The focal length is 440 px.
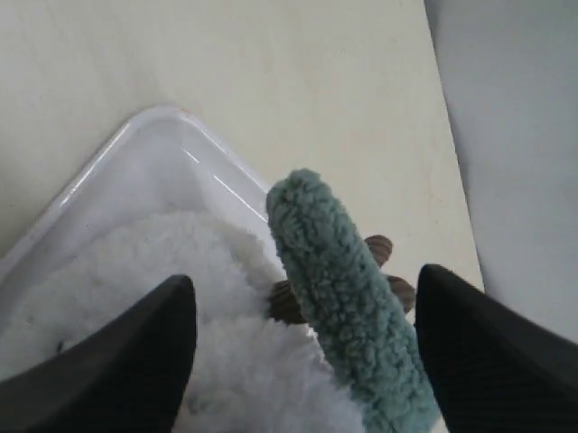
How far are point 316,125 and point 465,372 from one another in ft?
0.843

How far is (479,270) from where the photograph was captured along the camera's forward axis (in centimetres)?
46.7

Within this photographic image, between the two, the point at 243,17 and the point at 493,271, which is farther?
the point at 493,271

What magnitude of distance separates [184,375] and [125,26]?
0.208 m

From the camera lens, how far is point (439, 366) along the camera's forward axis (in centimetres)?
9.9

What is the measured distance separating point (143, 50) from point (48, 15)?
48 millimetres

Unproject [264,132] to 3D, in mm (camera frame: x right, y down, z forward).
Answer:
(-16, -45, 302)

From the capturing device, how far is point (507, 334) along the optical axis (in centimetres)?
8.0

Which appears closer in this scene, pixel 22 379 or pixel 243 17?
pixel 22 379

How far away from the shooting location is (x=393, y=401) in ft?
0.431

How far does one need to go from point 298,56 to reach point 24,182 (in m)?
0.189

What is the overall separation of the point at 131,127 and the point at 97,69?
0.111ft

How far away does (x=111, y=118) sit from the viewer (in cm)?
24.5

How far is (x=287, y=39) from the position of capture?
0.307 metres

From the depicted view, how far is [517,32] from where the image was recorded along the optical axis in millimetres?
339

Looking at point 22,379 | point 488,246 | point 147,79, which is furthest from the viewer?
point 488,246

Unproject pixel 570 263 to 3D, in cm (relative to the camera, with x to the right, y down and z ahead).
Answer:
(24.3, 5.6, 38.7)

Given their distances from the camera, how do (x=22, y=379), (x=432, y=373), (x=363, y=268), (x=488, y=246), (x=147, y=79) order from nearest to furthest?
1. (x=22, y=379)
2. (x=432, y=373)
3. (x=363, y=268)
4. (x=147, y=79)
5. (x=488, y=246)

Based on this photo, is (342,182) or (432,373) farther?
(342,182)

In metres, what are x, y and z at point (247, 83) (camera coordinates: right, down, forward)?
(-0.027, -0.076, 0.292)

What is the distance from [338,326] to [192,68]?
7.62 inches

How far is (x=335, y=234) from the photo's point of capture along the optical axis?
0.132 meters

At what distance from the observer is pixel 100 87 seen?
24.1 cm
